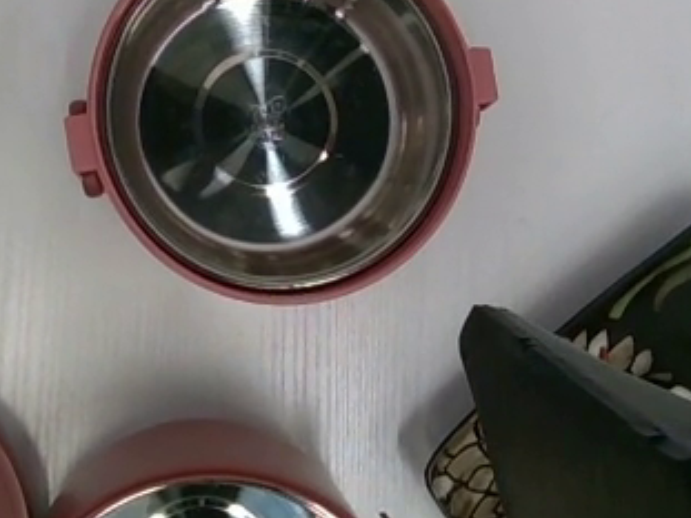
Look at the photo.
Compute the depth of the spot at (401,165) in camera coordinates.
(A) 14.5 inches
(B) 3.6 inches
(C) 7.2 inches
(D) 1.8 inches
A
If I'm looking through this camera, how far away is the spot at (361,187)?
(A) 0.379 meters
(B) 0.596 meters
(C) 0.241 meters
A
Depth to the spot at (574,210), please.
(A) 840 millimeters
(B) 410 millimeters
B
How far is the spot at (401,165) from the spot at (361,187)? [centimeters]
2.2 centimeters
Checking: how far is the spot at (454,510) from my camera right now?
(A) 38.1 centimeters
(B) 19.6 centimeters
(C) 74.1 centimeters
A
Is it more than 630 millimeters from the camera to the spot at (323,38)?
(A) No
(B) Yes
A
